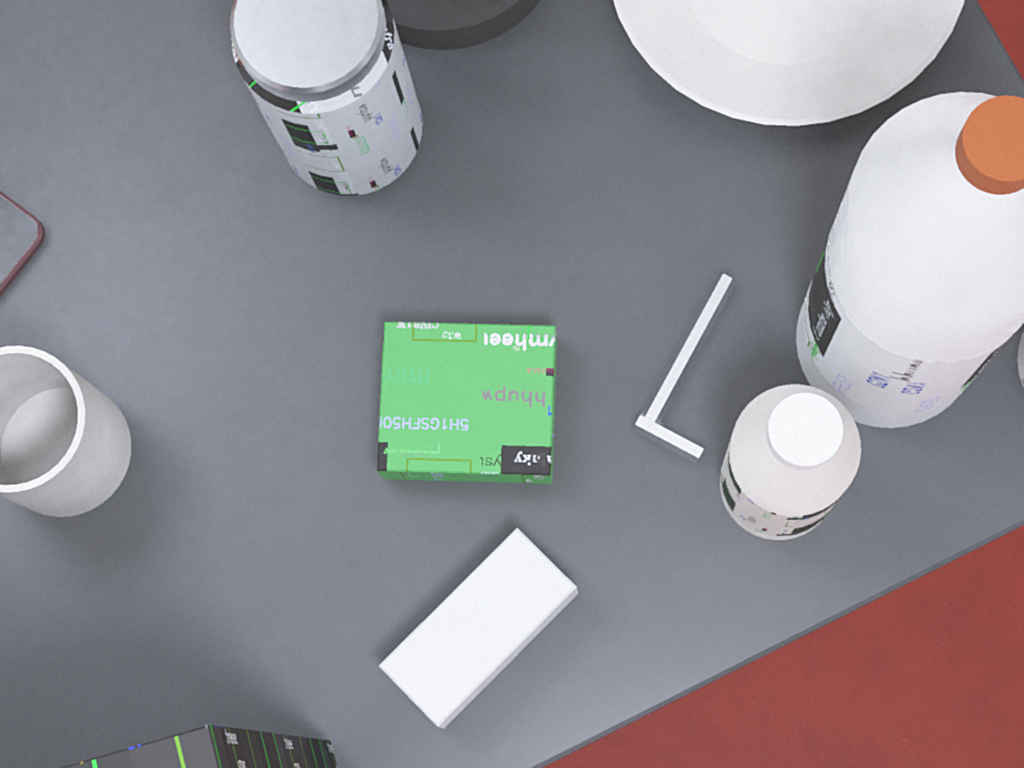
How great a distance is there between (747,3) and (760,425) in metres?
0.266

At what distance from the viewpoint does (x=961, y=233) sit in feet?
2.311

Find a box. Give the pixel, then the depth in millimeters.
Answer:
(467, 402), 949 millimeters

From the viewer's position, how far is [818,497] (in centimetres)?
84.8

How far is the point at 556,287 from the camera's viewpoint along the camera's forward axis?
3.239 ft

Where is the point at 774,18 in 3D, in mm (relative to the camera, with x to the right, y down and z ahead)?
(132, -184, 1004)

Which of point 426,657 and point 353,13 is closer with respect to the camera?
point 353,13

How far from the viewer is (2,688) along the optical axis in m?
0.963

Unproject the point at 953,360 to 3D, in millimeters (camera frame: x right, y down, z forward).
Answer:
(179, -10, 811)

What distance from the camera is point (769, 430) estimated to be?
2.677ft

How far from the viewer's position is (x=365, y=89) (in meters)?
0.872

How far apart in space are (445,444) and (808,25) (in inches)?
11.07

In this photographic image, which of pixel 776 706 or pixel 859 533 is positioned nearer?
pixel 859 533

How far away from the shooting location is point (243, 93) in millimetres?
1016

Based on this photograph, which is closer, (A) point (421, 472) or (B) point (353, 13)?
(B) point (353, 13)

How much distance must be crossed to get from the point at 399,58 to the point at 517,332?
0.144 m

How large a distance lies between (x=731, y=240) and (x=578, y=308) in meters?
0.083

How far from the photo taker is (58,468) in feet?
2.933
